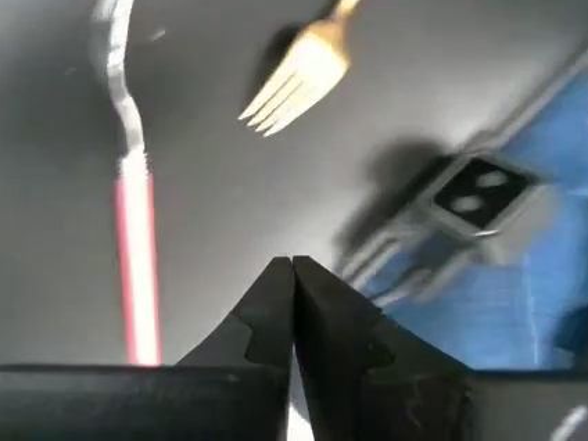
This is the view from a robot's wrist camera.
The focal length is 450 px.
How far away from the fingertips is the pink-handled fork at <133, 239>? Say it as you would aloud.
four inches
